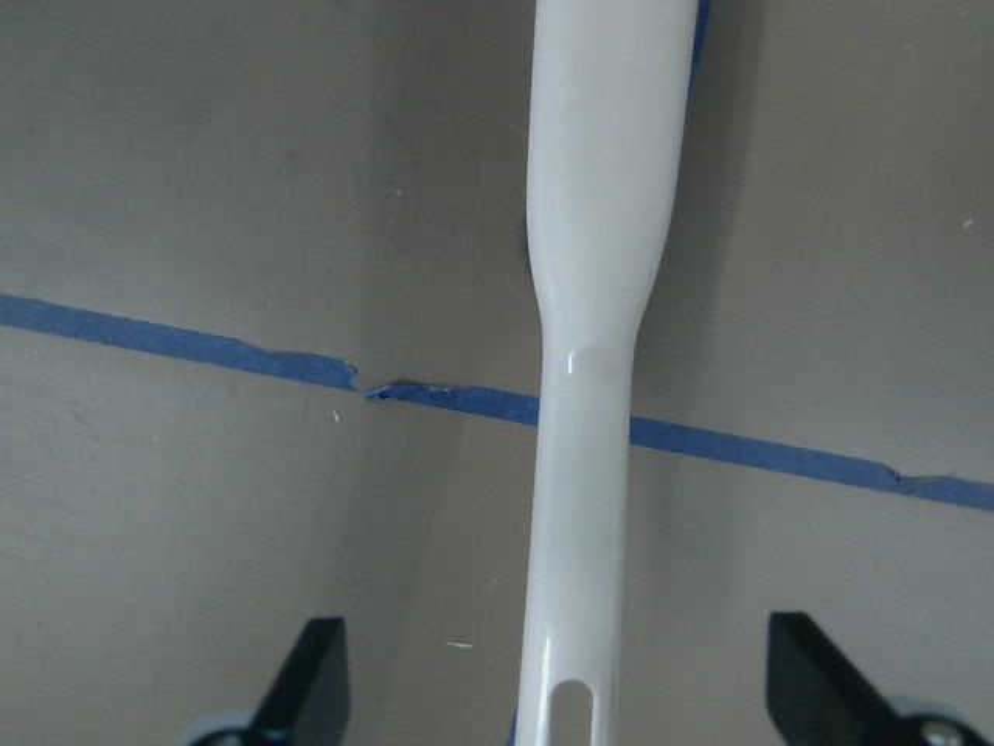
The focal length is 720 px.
Q: Relative to the gripper, is the white brush handle on the left? Return a boolean.
A: false
Q: what is distance of the white brush handle to the camera
[m] Roughly is fine.
A: 0.17
Q: Give the up/down error between the gripper's forward axis and the white brush handle, measured in the wrist camera view. [m] Roughly is fine.
A: 0.13 up
